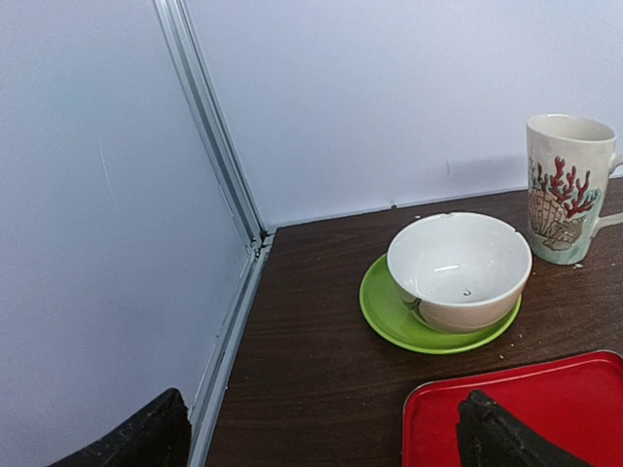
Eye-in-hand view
### Quick one: fingertip distance to the white bowl at x=463, y=263?
1. 20.0 inches
2. 9.3 inches
3. 13.6 inches
2. 9.3 inches

### How do I get my jaws over to the shell-printed mug at x=571, y=156? Need all three directions.
1. left by 8.2 inches, then up by 2.6 inches, then forward by 6.4 inches
2. right by 8.2 inches, then up by 2.6 inches, then forward by 6.4 inches
3. left by 8.2 inches, then down by 2.6 inches, then forward by 6.4 inches
4. right by 8.2 inches, then down by 2.6 inches, then forward by 6.4 inches
2. right by 8.2 inches, then up by 2.6 inches, then forward by 6.4 inches

### How far ahead of the fingertips is the dark red tray at x=568, y=399, measured along the gripper's pointing direction?
1. 5.5 inches
2. 3.2 inches
3. 1.9 inches
3. 1.9 inches

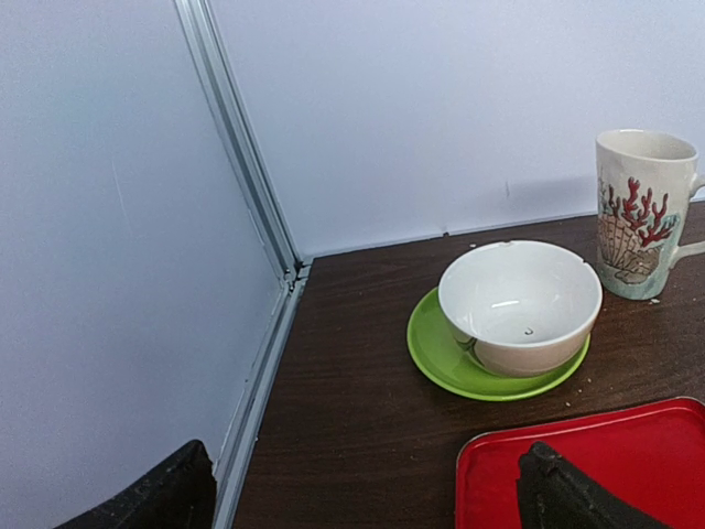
### Quick one: fingertip distance to the green saucer at x=438, y=357?
1. 11.1 inches
2. 7.8 inches
3. 5.4 inches
4. 3.8 inches
2. 7.8 inches

### How do I get my jaws over to the shell-printed mug at x=650, y=181? Need all three directions.
1. right by 8.3 inches, then down by 2.5 inches, then forward by 6.3 inches
2. left by 8.3 inches, then up by 2.5 inches, then forward by 6.3 inches
3. left by 8.3 inches, then down by 2.5 inches, then forward by 6.3 inches
4. right by 8.3 inches, then up by 2.5 inches, then forward by 6.3 inches
4. right by 8.3 inches, then up by 2.5 inches, then forward by 6.3 inches

### How far ahead of the fingertips is the white bowl at x=524, y=298, measured along the gripper's pointing direction?
1. 7.5 inches
2. 16.2 inches
3. 3.5 inches
4. 1.6 inches
1. 7.5 inches

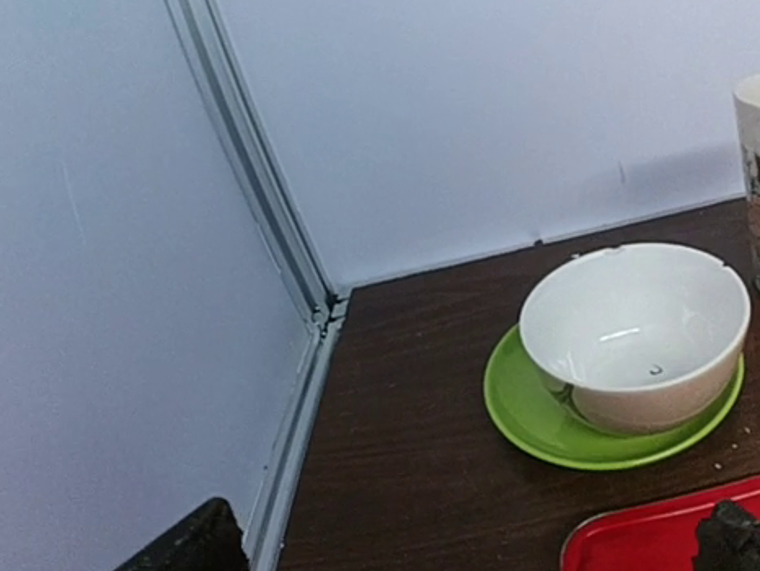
### Quick one: fingertip distance to the green saucer at x=524, y=410?
1. 14.1 inches
2. 5.0 inches
3. 3.0 inches
4. 8.4 inches
4. 8.4 inches

